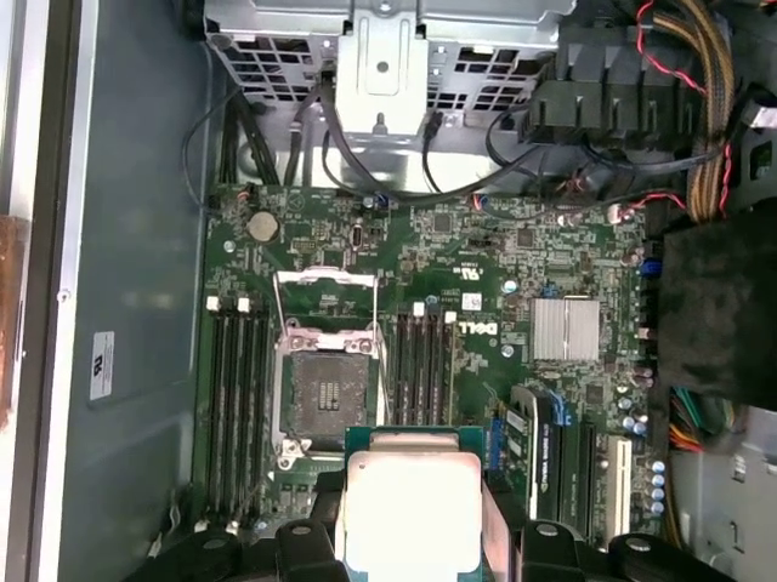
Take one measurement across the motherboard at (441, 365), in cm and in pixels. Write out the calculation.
Physical size ~ 30.6 cm
Endpoints: (199, 355), (651, 375)
Size in pixels = sqrt((651 - 199)**2 + (375 - 355)**2) = 452 px
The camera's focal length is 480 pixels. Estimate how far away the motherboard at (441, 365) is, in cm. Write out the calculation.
Depth = focal length * physical size / size in pixels = 480 * 30.6 / 452 = 32.5 cm
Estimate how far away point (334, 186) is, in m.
0.347
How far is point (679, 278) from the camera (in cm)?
28.9
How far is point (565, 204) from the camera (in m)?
0.331
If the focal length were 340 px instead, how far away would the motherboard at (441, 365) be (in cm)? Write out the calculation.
Depth = focal length * physical size / size in pixels = 340 * 30.6 / 452 = 23.0 cm
